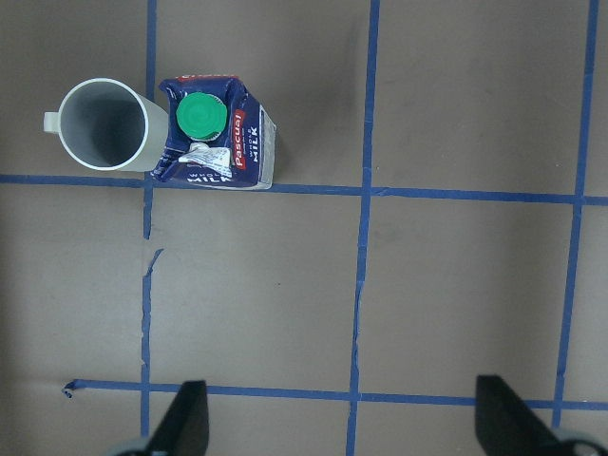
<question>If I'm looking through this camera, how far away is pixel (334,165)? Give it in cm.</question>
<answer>49.8</answer>
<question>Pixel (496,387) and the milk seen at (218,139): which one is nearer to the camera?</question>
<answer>pixel (496,387)</answer>
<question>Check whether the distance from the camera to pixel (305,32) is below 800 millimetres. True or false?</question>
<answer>true</answer>
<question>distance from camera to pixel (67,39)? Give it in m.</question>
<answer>0.490</answer>
